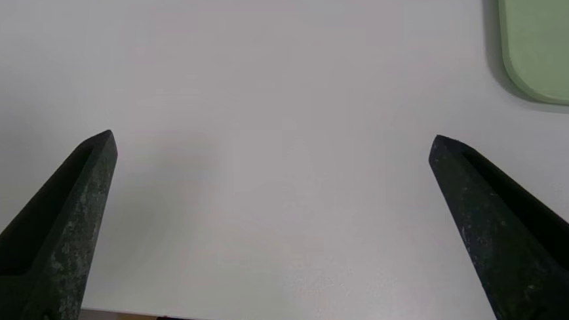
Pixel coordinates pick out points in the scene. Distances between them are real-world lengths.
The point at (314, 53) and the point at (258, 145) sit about 82 millimeters from each other.
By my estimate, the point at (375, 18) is 327 millimeters from the camera.
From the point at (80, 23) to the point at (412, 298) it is 297 millimeters.
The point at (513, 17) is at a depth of 340 millimeters.
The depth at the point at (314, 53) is 313 millimeters.
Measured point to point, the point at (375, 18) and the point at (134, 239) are 237 millimeters apart.
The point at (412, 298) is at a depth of 278 millimeters.
